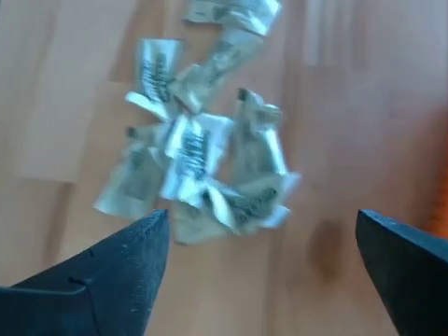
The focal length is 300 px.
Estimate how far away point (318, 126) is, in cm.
18.1
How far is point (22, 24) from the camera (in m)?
0.22
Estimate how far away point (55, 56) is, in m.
0.21
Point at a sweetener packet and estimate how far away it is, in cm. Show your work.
Pixel: (246, 14)
Endpoints: (186, 17), (275, 17)
Apparent span = 275 - 186 = 89 px
True span ≈ 6.0 cm
Depth = focal length * true span / apparent span = 300 * 6.0 / 89 = 20.2 cm
